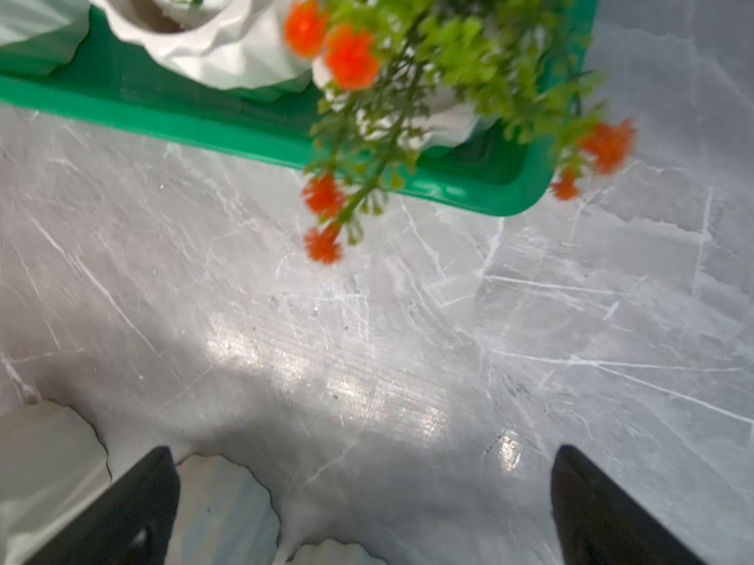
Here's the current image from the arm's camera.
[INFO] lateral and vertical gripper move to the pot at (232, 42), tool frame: Left: 5 centimeters, then up: 8 centimeters.
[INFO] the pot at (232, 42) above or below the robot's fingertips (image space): Above.
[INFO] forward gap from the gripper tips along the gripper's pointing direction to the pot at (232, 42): 11 centimeters.
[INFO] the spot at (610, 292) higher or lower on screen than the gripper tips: Higher.
